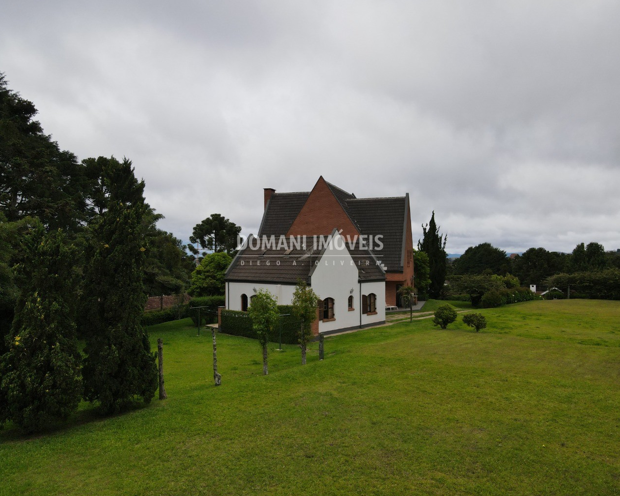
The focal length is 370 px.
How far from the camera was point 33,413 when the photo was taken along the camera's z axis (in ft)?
23.3

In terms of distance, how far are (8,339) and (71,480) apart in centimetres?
320

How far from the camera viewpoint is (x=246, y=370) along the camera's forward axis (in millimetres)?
12959

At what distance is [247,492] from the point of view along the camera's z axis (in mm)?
5413

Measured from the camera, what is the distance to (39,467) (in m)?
6.17

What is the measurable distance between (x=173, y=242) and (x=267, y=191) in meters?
9.30

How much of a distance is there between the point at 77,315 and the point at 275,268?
1327 centimetres

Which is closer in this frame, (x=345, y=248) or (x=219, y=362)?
(x=219, y=362)

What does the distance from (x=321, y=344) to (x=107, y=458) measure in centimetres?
815

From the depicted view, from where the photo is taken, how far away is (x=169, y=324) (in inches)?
1015

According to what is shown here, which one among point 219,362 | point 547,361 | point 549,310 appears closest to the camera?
point 547,361

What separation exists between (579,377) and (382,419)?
6386 millimetres

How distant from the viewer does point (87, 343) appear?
27.7 ft

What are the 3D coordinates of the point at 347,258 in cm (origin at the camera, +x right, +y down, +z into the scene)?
(215, 57, 2117)

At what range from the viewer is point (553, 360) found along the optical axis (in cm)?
1202

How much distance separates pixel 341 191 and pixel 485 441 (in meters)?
27.9

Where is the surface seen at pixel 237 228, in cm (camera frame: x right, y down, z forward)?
(-1014, -277, 5201)

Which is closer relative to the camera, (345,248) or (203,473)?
(203,473)

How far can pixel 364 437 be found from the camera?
7.06 meters

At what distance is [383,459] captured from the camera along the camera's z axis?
629 centimetres

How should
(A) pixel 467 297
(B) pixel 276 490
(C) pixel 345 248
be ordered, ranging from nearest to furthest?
(B) pixel 276 490 → (C) pixel 345 248 → (A) pixel 467 297

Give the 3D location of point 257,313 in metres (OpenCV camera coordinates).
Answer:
(-1.75, 2.19, 12.33)

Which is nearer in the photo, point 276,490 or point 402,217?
point 276,490
